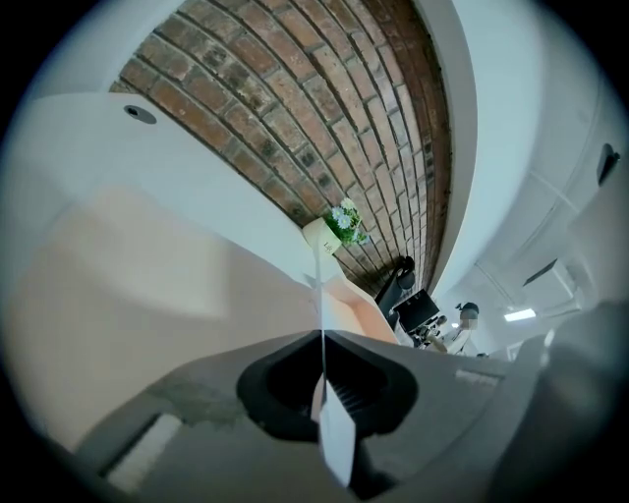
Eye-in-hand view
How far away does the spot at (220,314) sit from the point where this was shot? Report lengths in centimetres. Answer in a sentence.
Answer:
In camera coordinates, the spot at (220,314) has a depth of 10.5 cm.
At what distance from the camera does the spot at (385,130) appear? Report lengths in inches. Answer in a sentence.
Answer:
Along the camera's viewing axis, the spot at (385,130) is 13.1 in out.
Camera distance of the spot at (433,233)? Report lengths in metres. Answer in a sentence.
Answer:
From where the picture was taken, the spot at (433,233) is about 0.856 m away.
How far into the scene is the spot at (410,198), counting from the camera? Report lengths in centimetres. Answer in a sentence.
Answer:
The spot at (410,198) appears at a camera distance of 56.0 cm.
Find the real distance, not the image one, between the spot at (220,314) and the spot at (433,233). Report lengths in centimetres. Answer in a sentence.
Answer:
distance from the spot at (220,314) to the spot at (433,233) is roughly 116.3 cm
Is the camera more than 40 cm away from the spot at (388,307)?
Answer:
Yes.
